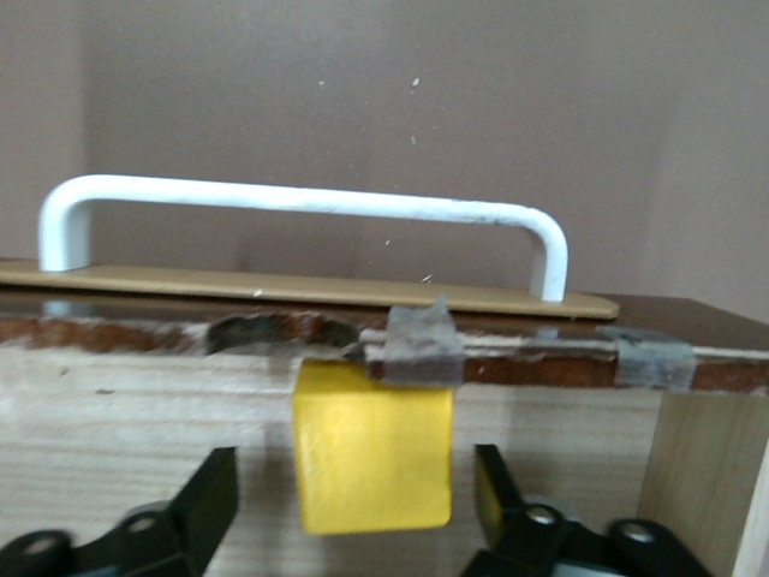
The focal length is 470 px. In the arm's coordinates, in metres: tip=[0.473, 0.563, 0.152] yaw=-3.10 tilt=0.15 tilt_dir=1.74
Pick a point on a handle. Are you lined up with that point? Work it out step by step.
Handle: pixel (300, 198)
Going straight down, the gripper lands at: (356, 459)
Error right in the image ≈ -0.014 m
Error up in the image ≈ 0.091 m
Image right, in the arm's axes = (cos(yaw), sin(yaw)) = (cos(-3.10), sin(-3.10)) = (-0.999, -0.042)
Image up, in the arm's axes = (-sin(yaw), cos(yaw)) = (0.042, -0.999)
Move = error right × image right + error up × image up = -0.014 × (-0.999, -0.042) + 0.091 × (0.042, -0.999) = (0.018, -0.090) m
Target = tip + move = (0.473, 0.563) + (0.018, -0.090) = (0.491, 0.473) m
Distance to move = √(0.018² + (-0.090)²) = 0.092 m
Lined up (within 0.02 m)? 0.092 ≥ 0.02, so no
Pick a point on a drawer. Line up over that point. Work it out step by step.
Drawer: pixel (144, 409)
Going straight down, the gripper lands at: (356, 459)
Error right in the image ≈ -0.085 m
Error up in the image ≈ 0.009 m
Image right, in the arm's axes = (cos(yaw), sin(yaw)) = (cos(-3.10), sin(-3.10)) = (-0.999, -0.042)
Image up, in the arm's axes = (-sin(yaw), cos(yaw)) = (0.042, -0.999)
Move = error right × image right + error up × image up = -0.085 × (-0.999, -0.042) + 0.009 × (0.042, -0.999) = (0.085, -0.005) m
Target = tip + move = (0.473, 0.563) + (0.085, -0.005) = (0.558, 0.558) m
Distance to move = √(0.085² + (-0.005)²) = 0.085 m
Lined up before moving (within 0.02 m)? 0.085 ≥ 0.02, so no
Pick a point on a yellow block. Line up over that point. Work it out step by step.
Yellow block: pixel (373, 447)
Going straight down, the gripper lands at: (356, 459)
Error right in the image ≈ 0.007 m
Error up in the image ≈ 0.024 m
Image right, in the arm's axes = (cos(yaw), sin(yaw)) = (cos(-3.10), sin(-3.10)) = (-0.999, -0.042)
Image up, in the arm's axes = (-sin(yaw), cos(yaw)) = (0.042, -0.999)
Move = error right × image right + error up × image up = 0.007 × (-0.999, -0.042) + 0.024 × (0.042, -0.999) = (-0.006, -0.024) m
Target = tip + move = (0.473, 0.563) + (-0.006, -0.024) = (0.467, 0.539) m
Distance to move = √((-0.006)² + (-0.024)²) = 0.025 m
Lined up before moving (within 0.02 m)? 0.025 ≥ 0.02, so no
